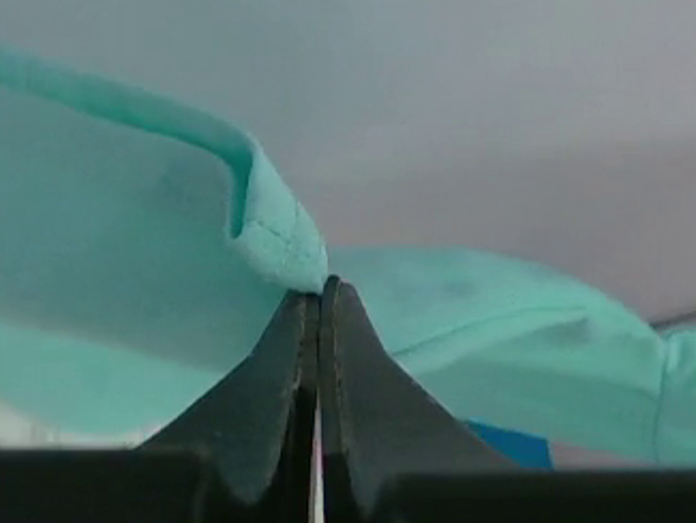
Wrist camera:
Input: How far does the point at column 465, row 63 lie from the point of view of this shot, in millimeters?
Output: Maybe 622 millimeters.
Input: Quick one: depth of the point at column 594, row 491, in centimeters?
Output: 3.4 centimeters, roughly.
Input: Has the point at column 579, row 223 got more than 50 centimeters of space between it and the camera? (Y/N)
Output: Y
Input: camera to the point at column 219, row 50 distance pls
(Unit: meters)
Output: Roughly 0.604 meters.
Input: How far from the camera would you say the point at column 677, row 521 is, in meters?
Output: The depth is 0.033 meters.
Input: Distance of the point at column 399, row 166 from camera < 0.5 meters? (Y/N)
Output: N
